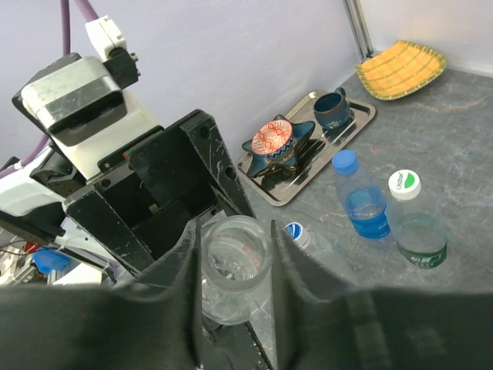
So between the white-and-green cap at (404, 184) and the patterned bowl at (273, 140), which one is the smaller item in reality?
white-and-green cap
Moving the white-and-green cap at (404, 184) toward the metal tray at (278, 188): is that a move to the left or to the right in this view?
left
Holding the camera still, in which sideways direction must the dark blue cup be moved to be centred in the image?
left
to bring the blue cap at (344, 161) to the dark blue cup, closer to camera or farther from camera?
farther
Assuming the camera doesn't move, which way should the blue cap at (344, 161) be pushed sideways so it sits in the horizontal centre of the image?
left
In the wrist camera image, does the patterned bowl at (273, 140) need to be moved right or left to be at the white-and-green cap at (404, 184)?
right
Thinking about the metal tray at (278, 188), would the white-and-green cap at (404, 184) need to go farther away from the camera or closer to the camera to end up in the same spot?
farther
